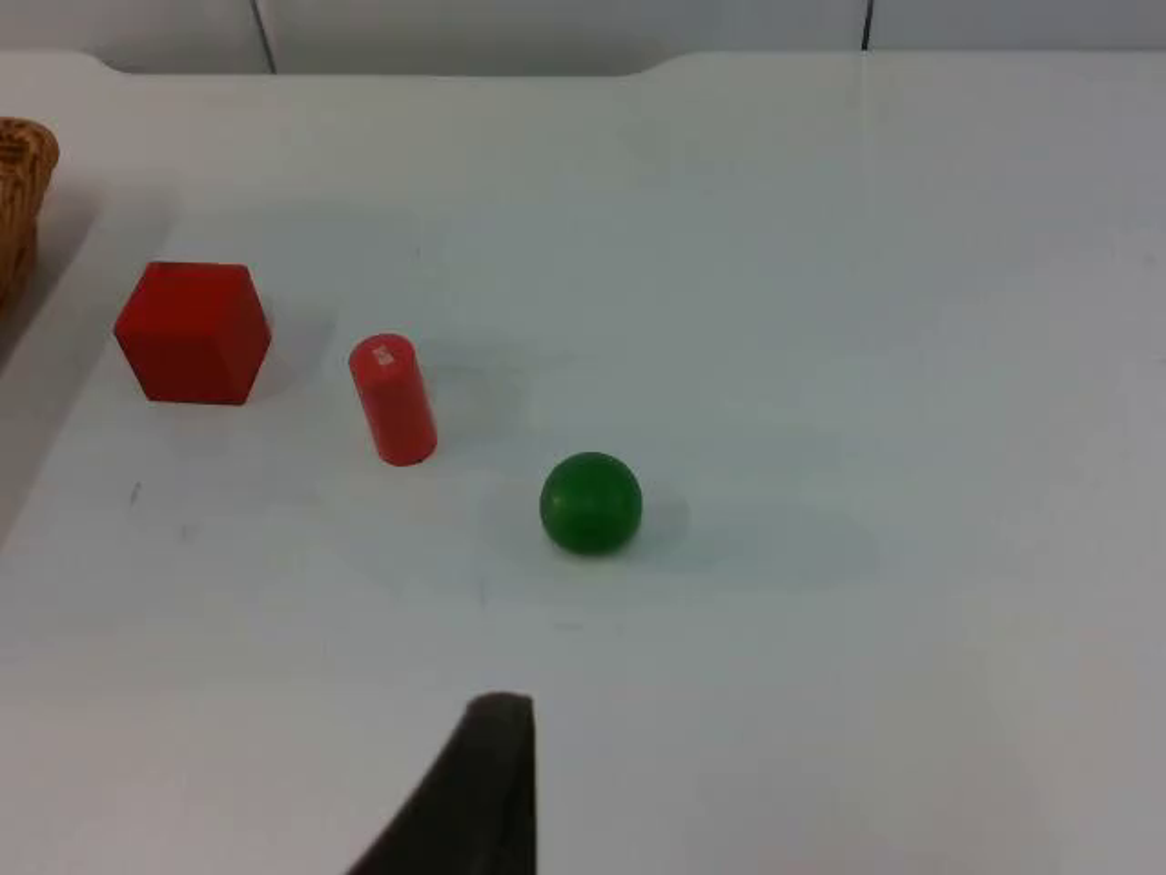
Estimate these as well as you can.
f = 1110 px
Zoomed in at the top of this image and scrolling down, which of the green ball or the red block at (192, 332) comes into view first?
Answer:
the red block
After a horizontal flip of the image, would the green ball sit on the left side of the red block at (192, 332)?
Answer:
yes
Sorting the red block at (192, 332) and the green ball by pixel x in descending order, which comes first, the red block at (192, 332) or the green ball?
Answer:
the green ball
